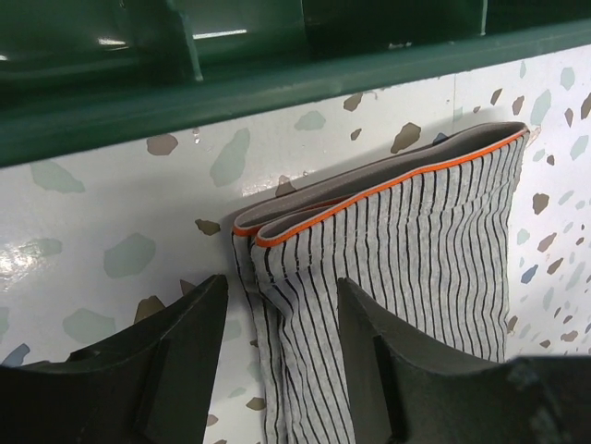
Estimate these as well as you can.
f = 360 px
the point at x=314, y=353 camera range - 0.172 m.
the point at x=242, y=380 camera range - 0.174 m.
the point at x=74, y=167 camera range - 0.115 m.
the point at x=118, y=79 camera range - 0.110 m.
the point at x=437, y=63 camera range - 0.063 m.
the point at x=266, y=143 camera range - 0.142 m.
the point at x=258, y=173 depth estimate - 0.144 m.
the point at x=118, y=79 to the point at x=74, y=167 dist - 0.032 m.
